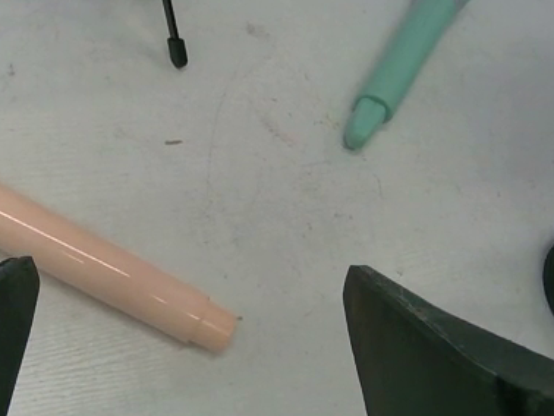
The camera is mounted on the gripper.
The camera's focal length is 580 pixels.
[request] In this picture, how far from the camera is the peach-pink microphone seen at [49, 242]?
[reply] 316 millimeters
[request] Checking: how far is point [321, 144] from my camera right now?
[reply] 444 millimeters
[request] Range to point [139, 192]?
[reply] 381 millimeters
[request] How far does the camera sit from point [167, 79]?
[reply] 424 millimeters
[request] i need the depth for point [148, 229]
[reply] 373 millimeters
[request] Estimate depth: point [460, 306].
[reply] 425 millimeters
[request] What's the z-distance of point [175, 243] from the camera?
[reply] 375 millimeters
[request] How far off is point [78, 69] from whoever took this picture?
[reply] 404 millimeters
